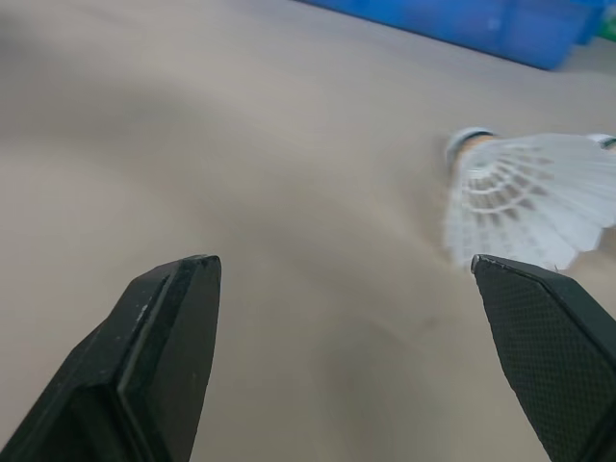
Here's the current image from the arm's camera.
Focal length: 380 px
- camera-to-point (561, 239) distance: 16.9 cm
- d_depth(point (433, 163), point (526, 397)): 13.3 cm
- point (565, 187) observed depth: 17.5 cm
